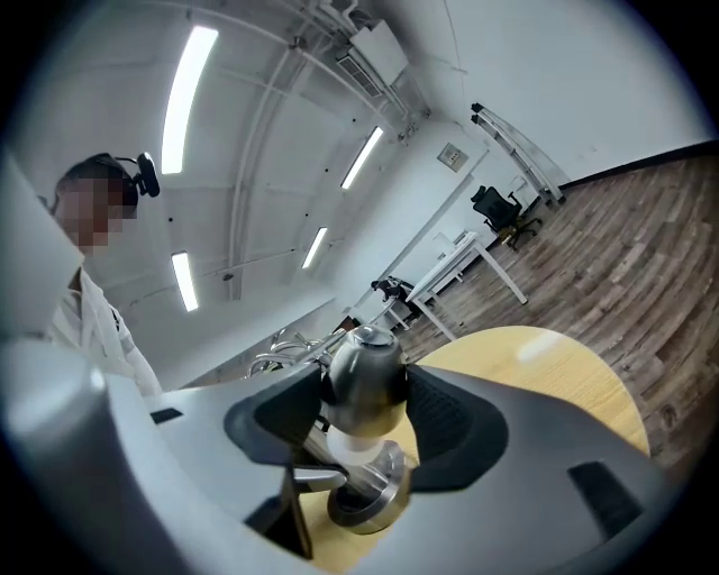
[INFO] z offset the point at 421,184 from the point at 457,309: 1.13 metres
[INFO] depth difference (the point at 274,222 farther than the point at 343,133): 0.70 metres
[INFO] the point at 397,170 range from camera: 3.69 metres
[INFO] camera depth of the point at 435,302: 3.82 metres
